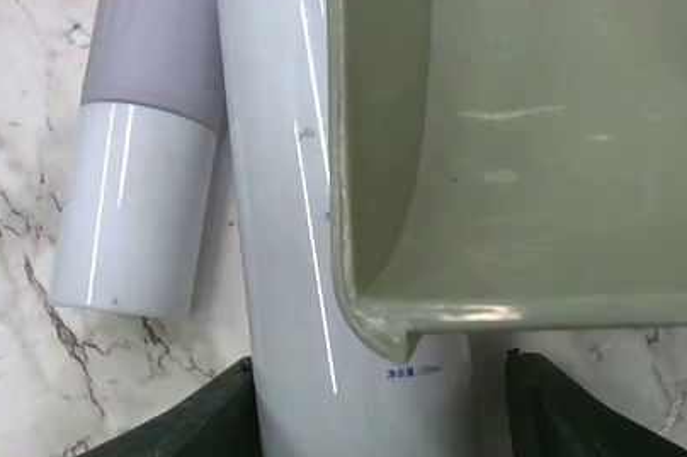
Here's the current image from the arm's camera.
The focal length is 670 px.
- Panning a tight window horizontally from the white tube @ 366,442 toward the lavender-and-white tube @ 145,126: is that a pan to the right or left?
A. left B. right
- A.
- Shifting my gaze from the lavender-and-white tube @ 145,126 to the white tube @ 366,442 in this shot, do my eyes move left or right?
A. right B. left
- A.
